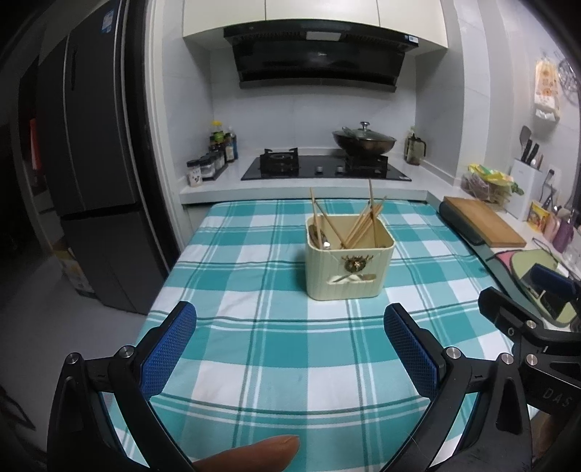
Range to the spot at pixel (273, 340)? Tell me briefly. Roughly 35.9 cm.
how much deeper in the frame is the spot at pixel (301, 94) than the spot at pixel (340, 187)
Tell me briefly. The spot at pixel (301, 94) is farther by 29.4 cm.
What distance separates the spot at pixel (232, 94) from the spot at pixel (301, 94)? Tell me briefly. Roughly 40.3 cm.
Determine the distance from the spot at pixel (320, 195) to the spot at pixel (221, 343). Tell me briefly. Around 62.9 cm, point to point.
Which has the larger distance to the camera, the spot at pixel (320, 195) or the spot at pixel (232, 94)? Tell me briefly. The spot at pixel (232, 94).
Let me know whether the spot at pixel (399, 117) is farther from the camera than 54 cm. Yes.
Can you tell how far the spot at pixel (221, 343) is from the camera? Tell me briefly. Maybe 35.1 cm.
